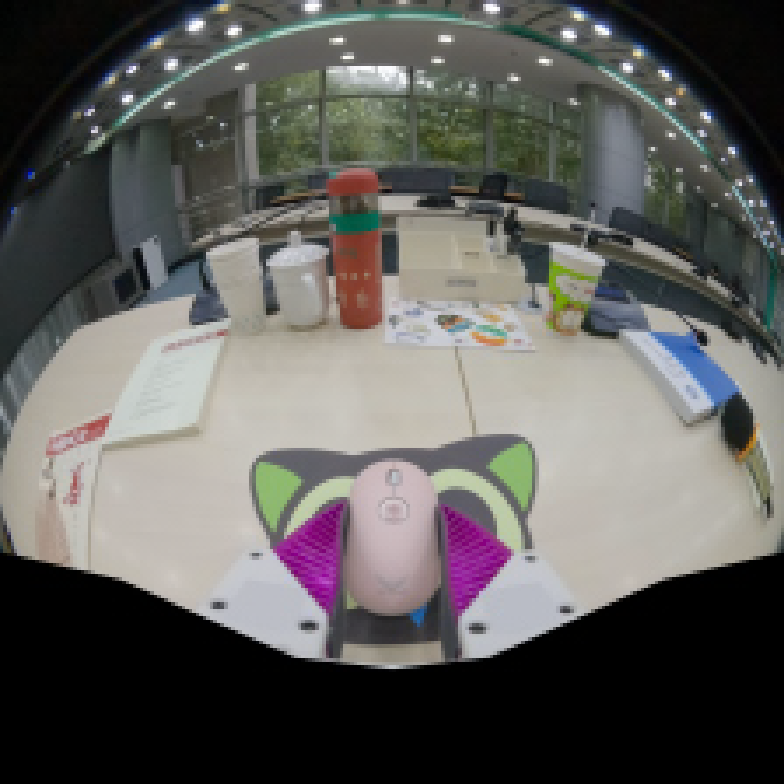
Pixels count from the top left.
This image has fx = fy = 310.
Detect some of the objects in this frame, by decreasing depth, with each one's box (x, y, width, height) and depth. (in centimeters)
1. beige storage box: [396, 217, 129, 84], 49.4 cm
2. sticker sheet: [385, 298, 151, 56], 43.9 cm
3. white ceramic mug: [270, 256, 59, 73], 38.3 cm
4. white paper cup: [206, 238, 60, 98], 35.6 cm
5. white paper cup: [542, 242, 64, 94], 33.2 cm
6. white booklet: [105, 322, 123, 126], 31.8 cm
7. red thermos bottle: [326, 168, 56, 161], 31.1 cm
8. cat-shaped mouse pad: [248, 434, 291, 210], 24.1 cm

